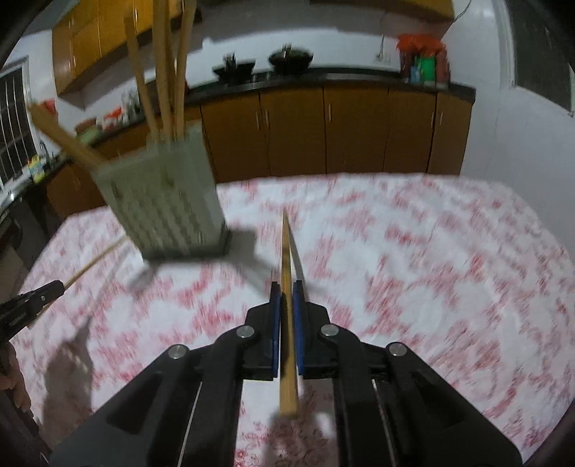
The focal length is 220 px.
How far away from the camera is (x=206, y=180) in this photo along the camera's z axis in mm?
216

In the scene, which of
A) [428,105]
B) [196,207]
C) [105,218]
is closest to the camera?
[196,207]

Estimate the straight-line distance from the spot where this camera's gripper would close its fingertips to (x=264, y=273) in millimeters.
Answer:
106

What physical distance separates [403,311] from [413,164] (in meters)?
1.575

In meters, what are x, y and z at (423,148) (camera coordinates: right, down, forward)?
(0.990, -0.618, 1.284)

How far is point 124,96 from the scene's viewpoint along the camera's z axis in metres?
1.338

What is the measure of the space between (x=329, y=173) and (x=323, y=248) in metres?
1.319

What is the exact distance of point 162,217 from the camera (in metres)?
0.214

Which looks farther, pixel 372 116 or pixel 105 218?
pixel 372 116

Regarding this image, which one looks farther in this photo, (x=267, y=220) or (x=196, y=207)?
(x=267, y=220)

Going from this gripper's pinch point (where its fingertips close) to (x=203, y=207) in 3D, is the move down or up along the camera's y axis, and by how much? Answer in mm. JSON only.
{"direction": "up", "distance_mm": 64}

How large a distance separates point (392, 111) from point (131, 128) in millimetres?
1805

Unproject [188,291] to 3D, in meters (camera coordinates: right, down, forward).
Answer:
(-0.106, 0.063, 0.220)

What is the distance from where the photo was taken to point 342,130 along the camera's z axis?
126.1cm

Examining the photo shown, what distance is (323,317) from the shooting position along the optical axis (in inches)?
3.35

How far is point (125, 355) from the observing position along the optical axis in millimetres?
158

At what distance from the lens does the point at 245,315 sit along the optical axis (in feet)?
0.639

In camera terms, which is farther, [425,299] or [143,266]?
[143,266]

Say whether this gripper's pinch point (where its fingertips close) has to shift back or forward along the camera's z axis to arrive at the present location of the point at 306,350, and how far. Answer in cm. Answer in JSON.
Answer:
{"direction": "back", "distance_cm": 6.2}

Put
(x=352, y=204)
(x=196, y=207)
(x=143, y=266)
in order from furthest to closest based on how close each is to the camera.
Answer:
1. (x=352, y=204)
2. (x=143, y=266)
3. (x=196, y=207)

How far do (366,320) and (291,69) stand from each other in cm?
155.6

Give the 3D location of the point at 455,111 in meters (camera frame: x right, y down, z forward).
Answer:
(1.223, -0.890, 1.047)

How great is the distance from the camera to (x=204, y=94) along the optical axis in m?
1.207

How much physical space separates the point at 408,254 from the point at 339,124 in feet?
4.089

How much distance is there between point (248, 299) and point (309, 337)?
0.483 feet

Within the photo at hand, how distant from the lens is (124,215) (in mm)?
210

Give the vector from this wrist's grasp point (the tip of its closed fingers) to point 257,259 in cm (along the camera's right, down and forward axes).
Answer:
(-3.4, -0.8, 12.0)
